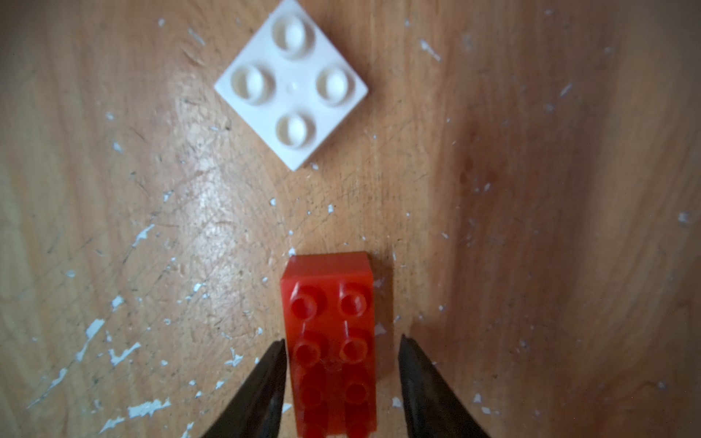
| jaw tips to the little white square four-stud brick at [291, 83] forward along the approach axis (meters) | 0.016 |
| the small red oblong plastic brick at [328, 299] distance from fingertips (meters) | 0.027 |
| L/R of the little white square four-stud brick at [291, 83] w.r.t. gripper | left |
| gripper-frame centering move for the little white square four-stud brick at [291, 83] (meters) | left 0.016, up 0.088 |
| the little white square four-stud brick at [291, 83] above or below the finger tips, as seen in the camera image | above |
